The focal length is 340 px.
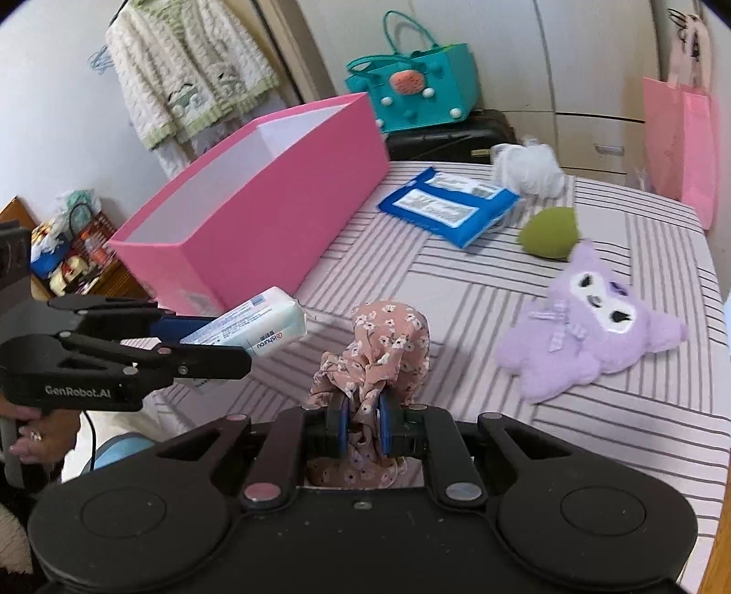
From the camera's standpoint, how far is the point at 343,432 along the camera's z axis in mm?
97

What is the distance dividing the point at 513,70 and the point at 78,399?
3.568 feet

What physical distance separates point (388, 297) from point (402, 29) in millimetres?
948

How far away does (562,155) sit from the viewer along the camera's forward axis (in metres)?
0.837

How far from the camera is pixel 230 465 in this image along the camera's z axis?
0.072 m

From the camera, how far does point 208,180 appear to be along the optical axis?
401 millimetres

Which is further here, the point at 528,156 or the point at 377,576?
the point at 528,156

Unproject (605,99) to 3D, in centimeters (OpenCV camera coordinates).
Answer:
(68.9, -61.4, 62.2)

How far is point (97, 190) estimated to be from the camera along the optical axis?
115.2cm

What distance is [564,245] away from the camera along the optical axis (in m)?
0.217

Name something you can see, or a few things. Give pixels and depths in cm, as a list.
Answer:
- pink floral cloth (379,352): 13.5 cm
- purple plush (590,325): 15.9 cm
- striped table (457,283): 25.1 cm

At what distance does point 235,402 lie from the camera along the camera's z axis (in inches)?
9.56

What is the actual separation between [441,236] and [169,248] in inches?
8.47

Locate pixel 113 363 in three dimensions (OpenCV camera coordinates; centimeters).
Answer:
(-11.5, 2.1, 12.6)

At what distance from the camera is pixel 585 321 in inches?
6.33

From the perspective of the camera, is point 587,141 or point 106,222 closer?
point 587,141

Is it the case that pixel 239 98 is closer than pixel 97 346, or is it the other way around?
pixel 97 346

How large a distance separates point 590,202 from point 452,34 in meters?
0.799
